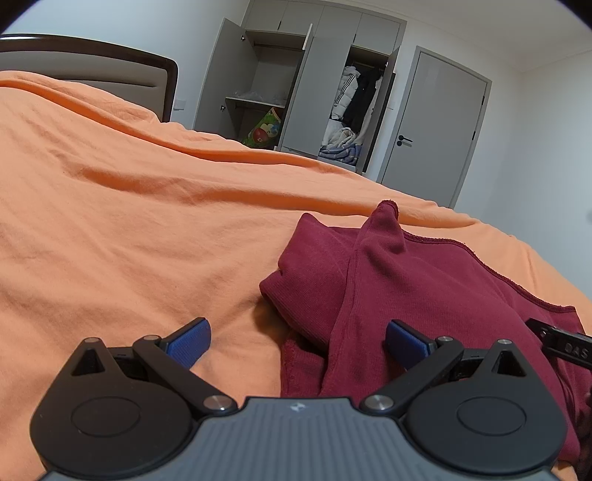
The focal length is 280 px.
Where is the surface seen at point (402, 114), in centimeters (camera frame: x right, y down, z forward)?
(99.0, -128.2, 216.3)

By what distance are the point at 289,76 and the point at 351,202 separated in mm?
2982

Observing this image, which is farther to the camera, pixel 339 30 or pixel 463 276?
pixel 339 30

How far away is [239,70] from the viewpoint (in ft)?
7.93

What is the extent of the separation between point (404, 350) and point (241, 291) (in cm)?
10.7

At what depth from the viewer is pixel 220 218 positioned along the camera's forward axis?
22.8 cm

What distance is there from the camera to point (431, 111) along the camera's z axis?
207.8cm

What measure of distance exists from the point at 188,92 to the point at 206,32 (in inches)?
23.21

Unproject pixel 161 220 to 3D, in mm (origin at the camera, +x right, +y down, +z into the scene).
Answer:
(-104, -25, 192)

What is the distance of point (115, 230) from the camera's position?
158 millimetres

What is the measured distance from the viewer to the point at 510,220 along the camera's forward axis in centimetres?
174.8

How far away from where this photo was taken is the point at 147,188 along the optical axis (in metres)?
0.22

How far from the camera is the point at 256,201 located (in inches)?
10.80

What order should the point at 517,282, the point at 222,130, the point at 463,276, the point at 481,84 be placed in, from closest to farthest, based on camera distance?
the point at 463,276, the point at 517,282, the point at 481,84, the point at 222,130

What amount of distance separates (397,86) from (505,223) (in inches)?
61.51

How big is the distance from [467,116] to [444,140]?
1.218 feet

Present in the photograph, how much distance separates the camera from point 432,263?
232mm

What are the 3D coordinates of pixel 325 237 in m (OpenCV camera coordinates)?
(0.024, -0.012, 0.217)

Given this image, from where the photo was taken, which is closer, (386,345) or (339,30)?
(386,345)

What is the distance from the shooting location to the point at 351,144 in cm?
241.2

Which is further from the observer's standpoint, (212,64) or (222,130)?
(222,130)

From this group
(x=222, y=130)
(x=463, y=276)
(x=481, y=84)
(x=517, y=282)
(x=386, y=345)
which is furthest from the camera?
(x=222, y=130)

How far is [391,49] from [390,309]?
8.988 feet
